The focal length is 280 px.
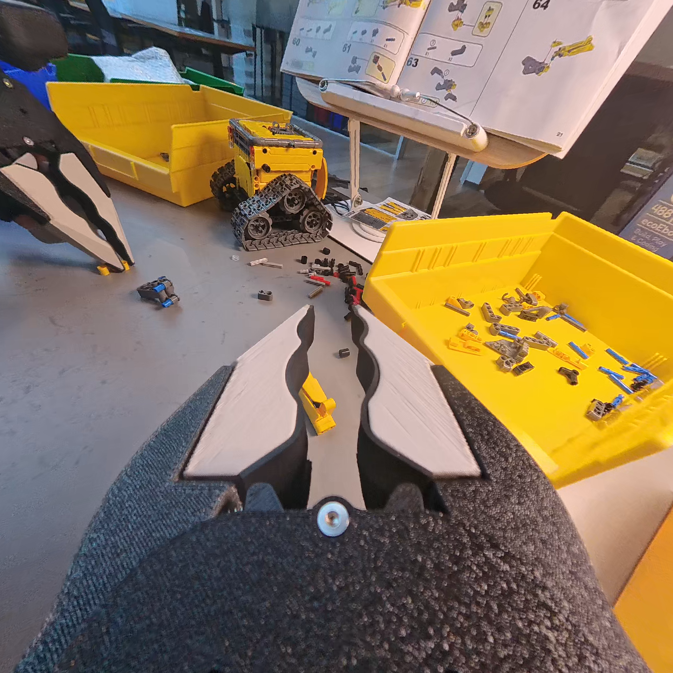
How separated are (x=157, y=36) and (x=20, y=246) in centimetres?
364.3

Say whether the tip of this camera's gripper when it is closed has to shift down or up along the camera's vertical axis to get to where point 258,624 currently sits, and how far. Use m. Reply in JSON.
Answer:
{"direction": "down", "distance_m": 0.055}

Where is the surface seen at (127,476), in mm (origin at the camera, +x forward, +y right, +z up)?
(63, -46, -31)

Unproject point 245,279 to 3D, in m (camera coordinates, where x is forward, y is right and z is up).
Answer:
(0.321, -0.103, 0.064)

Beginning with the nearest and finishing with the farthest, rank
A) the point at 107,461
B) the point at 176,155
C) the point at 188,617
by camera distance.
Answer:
the point at 188,617 < the point at 107,461 < the point at 176,155

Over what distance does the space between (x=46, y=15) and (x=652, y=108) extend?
5.763ft

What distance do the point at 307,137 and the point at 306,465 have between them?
1.224 ft

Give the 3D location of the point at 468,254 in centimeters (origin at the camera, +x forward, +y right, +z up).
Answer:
(31.6, 14.8, 9.1)

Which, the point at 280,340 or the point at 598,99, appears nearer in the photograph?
the point at 280,340

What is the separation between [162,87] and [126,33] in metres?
3.53

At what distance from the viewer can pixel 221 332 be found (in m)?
0.26

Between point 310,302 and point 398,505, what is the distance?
0.27m

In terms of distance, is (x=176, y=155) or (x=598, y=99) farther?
(x=176, y=155)

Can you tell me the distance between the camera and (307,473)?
18.7 cm

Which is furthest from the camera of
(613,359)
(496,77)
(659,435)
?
(613,359)

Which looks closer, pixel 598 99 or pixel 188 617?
pixel 188 617

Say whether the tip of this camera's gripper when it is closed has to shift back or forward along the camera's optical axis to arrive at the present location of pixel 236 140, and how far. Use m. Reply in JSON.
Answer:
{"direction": "forward", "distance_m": 0.201}

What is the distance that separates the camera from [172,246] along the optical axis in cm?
34.2

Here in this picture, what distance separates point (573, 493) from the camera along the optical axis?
20.8 centimetres

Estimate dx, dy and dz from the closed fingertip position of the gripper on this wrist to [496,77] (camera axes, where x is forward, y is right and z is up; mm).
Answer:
(117, 152, 233)

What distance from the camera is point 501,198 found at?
5.635 ft

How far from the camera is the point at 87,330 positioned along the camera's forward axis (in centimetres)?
23.7

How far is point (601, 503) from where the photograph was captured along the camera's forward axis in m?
0.21

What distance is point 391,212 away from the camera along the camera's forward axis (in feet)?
1.72

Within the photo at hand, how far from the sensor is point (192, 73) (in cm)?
69.5

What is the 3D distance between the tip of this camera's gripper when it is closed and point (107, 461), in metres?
0.17

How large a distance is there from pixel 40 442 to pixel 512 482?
0.818 feet
